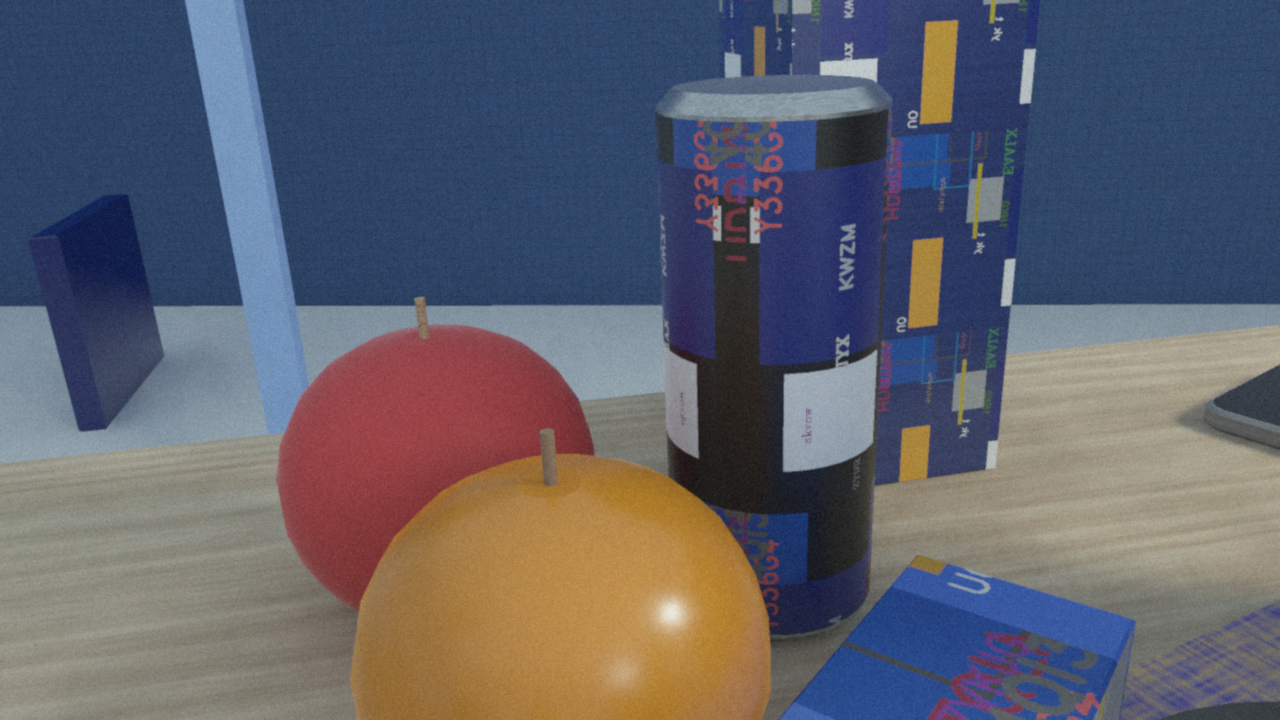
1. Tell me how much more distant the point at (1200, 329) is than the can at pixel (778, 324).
200cm
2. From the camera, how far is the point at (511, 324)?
245cm
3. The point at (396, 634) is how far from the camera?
16cm
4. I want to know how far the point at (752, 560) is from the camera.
24cm
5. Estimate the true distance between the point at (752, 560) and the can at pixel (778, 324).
6cm
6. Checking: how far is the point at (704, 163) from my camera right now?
21cm
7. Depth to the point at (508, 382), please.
24cm
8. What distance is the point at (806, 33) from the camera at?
27cm
